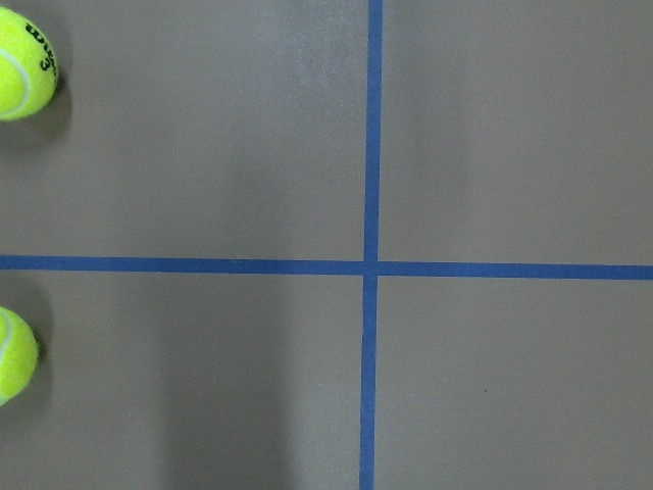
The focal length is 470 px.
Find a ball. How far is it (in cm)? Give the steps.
Location: (28, 58)
Opposite edges: (29, 20), (29, 114)
Apparent span = 114 - 20 = 94 px
Real span ≈ 5.7 cm
Distance = focal length * real span / apparent span = 470 * 5.7 / 94 = 28.5 cm
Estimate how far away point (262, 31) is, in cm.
33.8
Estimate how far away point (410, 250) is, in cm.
33.4
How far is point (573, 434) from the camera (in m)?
0.331
